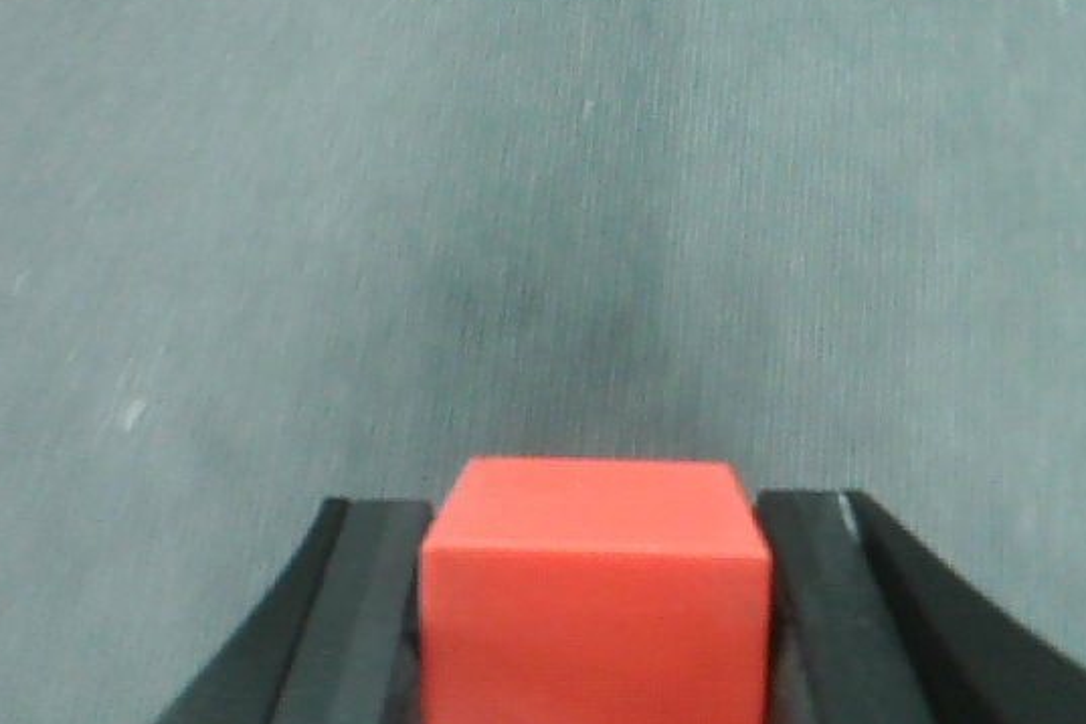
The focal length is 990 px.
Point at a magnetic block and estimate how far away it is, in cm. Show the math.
Location: (597, 589)
Endpoints: (421, 635), (767, 635)
Size in the image = 767 − 421 = 346 px
Physical size ≈ 3.3 cm
Distance = focal length × physical size / size in the image = 990 × 3.3 / 346 = 9.4 cm
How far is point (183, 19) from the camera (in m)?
0.281
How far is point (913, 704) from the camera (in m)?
0.081
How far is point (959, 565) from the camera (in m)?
0.270
